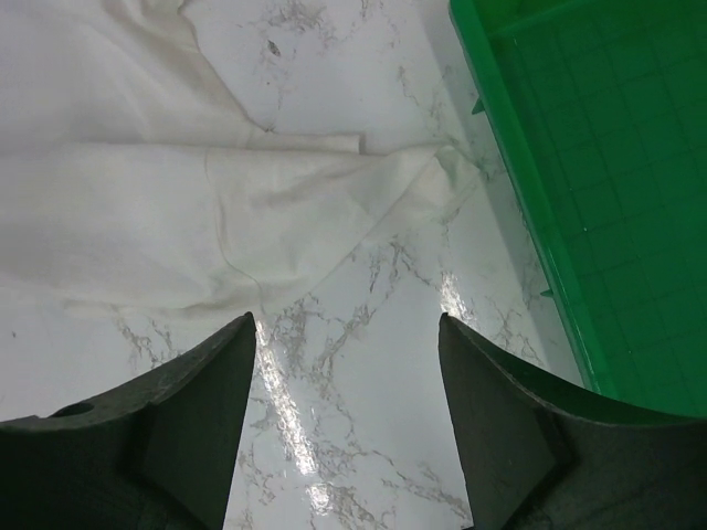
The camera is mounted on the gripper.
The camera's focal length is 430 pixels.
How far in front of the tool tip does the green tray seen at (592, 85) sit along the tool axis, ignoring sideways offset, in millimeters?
Still 186 mm.

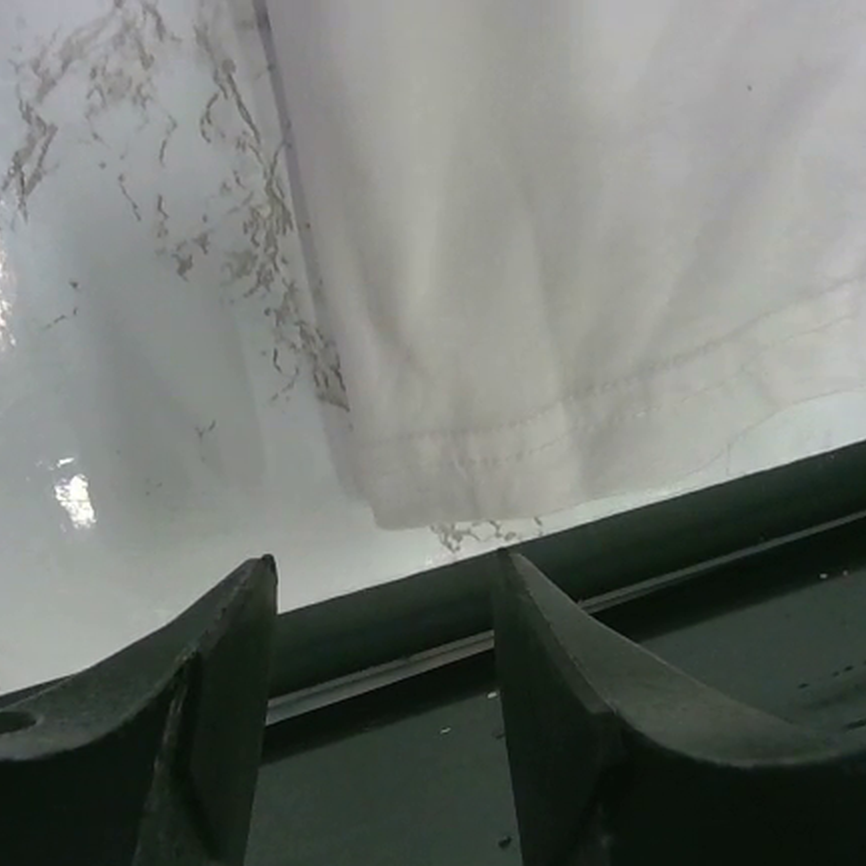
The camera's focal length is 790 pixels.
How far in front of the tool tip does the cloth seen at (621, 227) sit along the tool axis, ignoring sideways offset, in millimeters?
Still 56 mm.

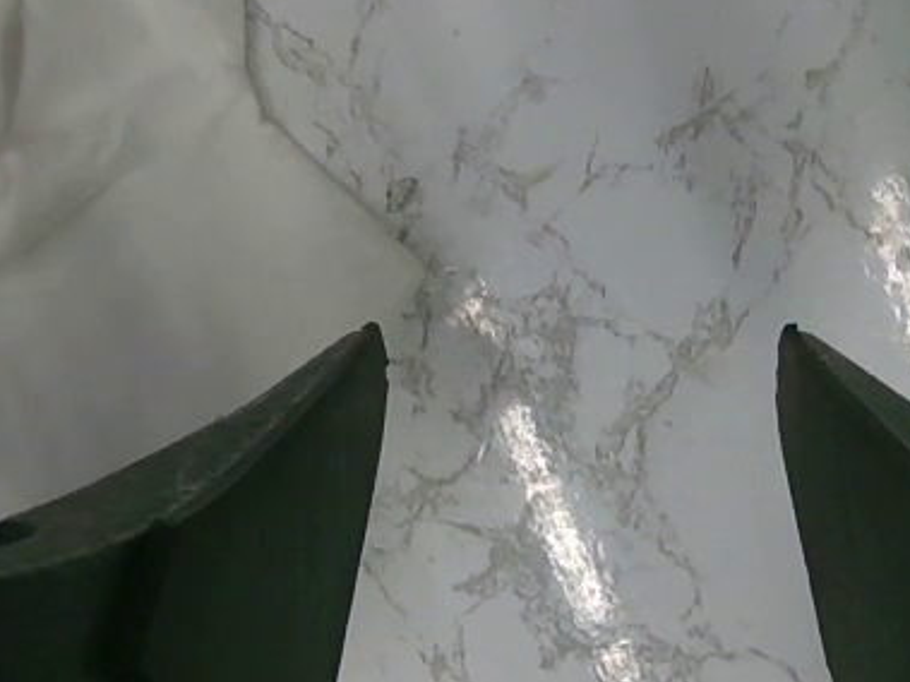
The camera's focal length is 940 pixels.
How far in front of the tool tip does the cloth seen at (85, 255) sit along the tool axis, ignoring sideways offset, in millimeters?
Still 105 mm.

